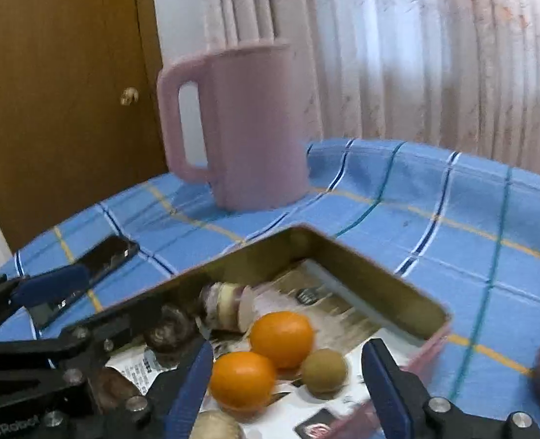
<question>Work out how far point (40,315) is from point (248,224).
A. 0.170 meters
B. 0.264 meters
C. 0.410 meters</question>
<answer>B</answer>
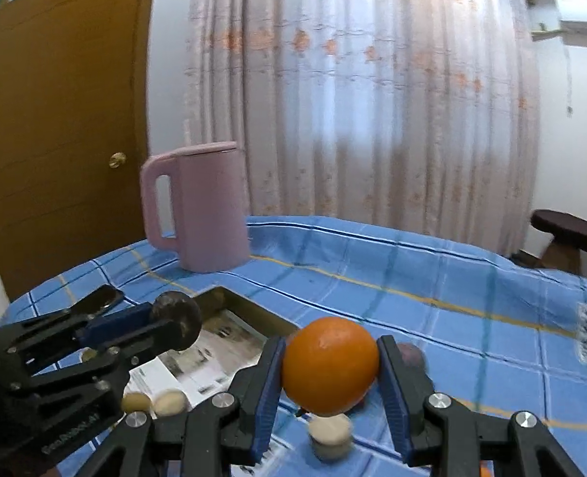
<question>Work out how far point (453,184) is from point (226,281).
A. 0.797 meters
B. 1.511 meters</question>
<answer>B</answer>
